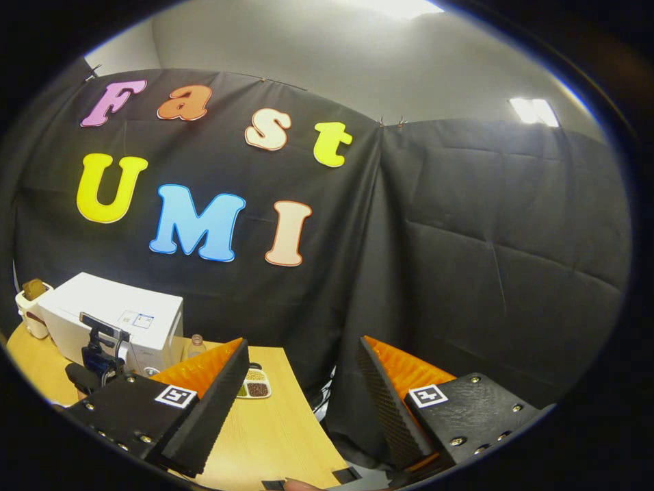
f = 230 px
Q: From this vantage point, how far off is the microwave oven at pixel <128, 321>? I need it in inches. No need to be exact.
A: 13 inches
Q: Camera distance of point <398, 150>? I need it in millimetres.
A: 940 millimetres
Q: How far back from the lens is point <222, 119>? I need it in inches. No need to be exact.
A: 26 inches
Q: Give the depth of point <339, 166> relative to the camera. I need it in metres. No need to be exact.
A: 0.95 metres
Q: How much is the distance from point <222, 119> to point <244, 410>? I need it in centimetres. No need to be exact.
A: 115 centimetres
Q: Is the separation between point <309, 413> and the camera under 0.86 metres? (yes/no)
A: yes
